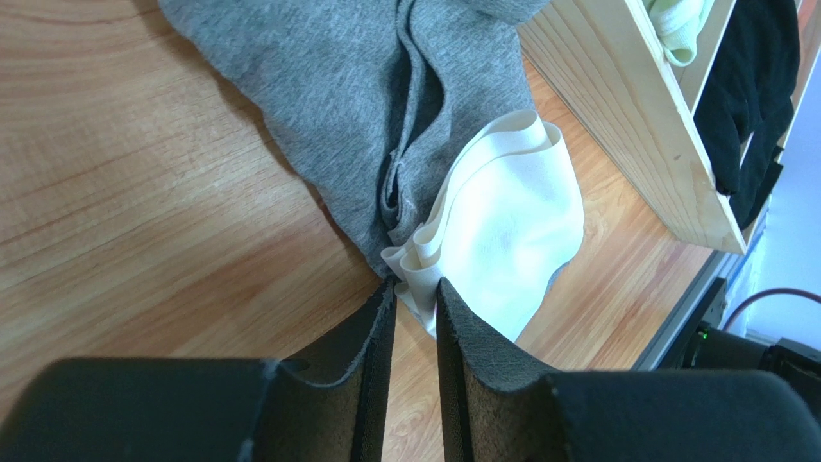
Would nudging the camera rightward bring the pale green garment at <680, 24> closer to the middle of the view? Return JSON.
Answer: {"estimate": "yes"}
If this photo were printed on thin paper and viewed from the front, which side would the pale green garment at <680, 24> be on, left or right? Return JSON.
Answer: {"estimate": "right"}
